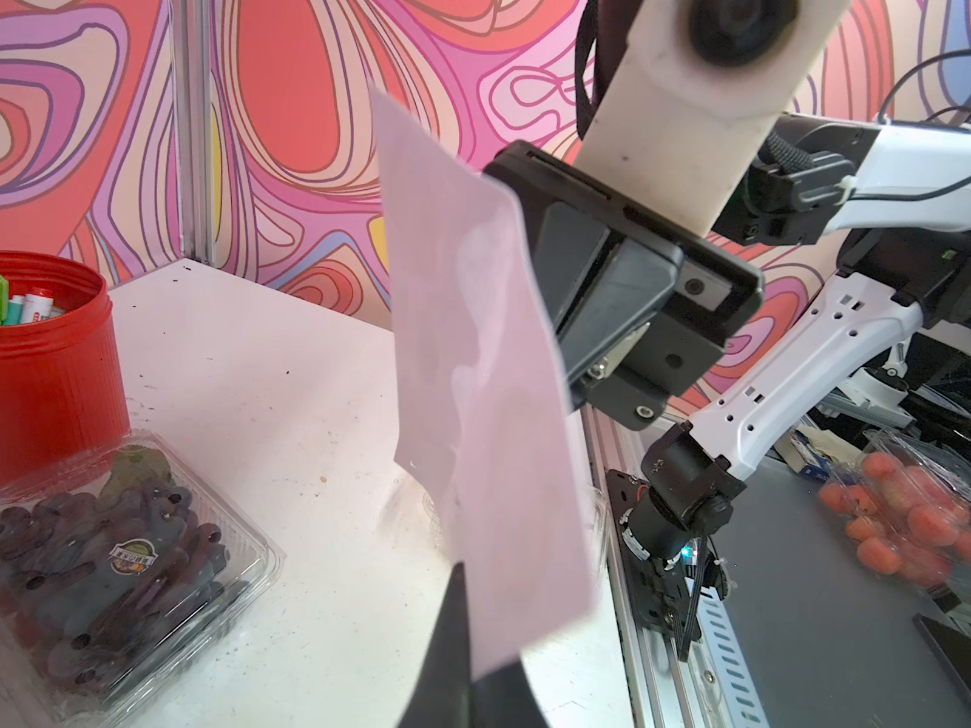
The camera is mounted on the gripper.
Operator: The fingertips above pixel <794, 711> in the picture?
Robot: Yes.
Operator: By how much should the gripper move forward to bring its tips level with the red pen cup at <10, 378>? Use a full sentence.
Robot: The axial distance from the jaws to the red pen cup at <10, 378> is 7.2 inches.
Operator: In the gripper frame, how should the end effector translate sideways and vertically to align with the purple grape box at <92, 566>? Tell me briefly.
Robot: Go 9.1 inches to the left and 5.2 inches down.
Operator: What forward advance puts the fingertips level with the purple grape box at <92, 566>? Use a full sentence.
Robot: Counting only the direction the gripper points, the purple grape box at <92, 566> is ahead of the jaw tips by 4.2 inches.
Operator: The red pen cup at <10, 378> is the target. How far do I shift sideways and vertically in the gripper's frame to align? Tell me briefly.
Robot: Move 12.5 inches to the left and 2.0 inches down.
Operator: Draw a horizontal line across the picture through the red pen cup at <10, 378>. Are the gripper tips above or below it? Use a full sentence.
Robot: The gripper tips appear below the red pen cup at <10, 378> in the picture.
